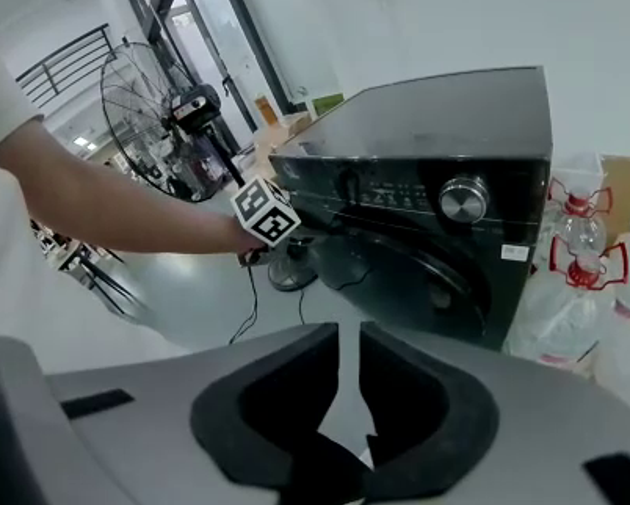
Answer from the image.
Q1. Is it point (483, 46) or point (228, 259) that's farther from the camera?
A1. point (228, 259)

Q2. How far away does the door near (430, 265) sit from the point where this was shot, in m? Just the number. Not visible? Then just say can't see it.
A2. 0.374

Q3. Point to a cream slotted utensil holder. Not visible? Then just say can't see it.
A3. can't see it

